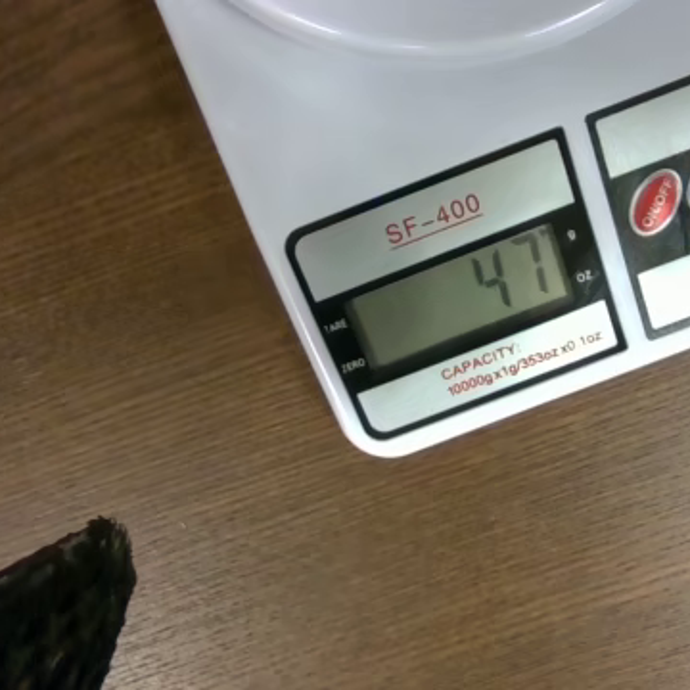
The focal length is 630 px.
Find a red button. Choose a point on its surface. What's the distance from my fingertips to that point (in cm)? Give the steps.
Where the fingertips would meet: at (428, 567), depth ≈ 9.5 cm
Red button: at (656, 198), depth ≈ 14.7 cm
Forward = object depth - fingertip depth = 14.7 - 9.5 = 5.2 cm
Right of the fingertips ≈ 5.4 cm
Down from the fingertips ≈ -6.9 cm
Distance = √(forward² + right² + down²) = √(5.2² + 5.4² + (-6.9)²) = 10.2 cm
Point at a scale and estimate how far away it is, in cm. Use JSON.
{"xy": [558, 183], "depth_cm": 14.5}
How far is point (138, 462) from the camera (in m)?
0.17
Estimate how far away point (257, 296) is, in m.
0.17
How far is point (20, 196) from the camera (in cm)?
16.3
